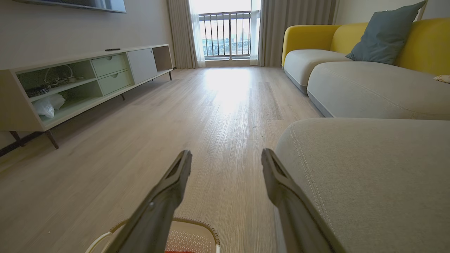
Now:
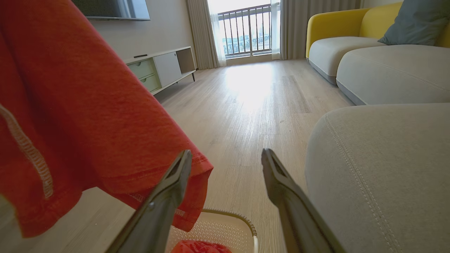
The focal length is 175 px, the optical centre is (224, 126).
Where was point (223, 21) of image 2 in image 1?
[203, 23]
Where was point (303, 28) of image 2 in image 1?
[281, 38]
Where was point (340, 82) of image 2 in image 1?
[310, 92]
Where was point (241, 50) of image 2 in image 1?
[220, 52]
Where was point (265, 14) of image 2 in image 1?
[246, 20]
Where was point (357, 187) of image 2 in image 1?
[313, 198]
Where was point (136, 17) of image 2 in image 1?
[112, 8]
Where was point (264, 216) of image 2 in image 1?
[231, 222]
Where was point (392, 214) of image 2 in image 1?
[342, 227]
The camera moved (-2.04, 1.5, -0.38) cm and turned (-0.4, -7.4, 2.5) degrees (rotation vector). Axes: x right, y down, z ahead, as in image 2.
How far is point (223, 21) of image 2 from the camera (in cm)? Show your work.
Same point in image 1: (203, 23)
Lens distortion: small
Without the rotation = (203, 23) rotated by (0.4, 7.4, -2.5) degrees = (221, 23)
Shift in x = 221 - 223 = -2 px, too small to triangulate
Depth by eye ~ 330.9 cm
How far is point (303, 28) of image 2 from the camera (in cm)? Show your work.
Same point in image 1: (281, 38)
Lens distortion: small
Without the rotation = (281, 38) rotated by (0.4, 7.4, -2.5) degrees = (303, 29)
Shift in y = 29 - 28 = 1 px, too small to triangulate
Depth by eye ~ 293.9 cm
